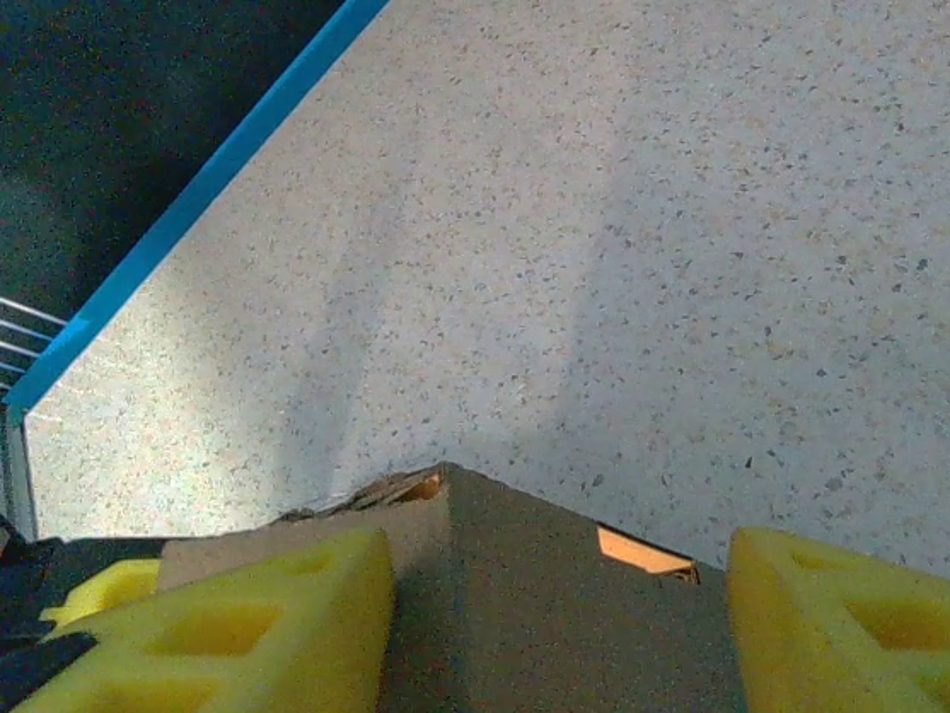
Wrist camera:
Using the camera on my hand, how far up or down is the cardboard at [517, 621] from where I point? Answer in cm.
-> Down 0.9 cm
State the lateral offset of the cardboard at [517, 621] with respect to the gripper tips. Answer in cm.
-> Left 0.6 cm
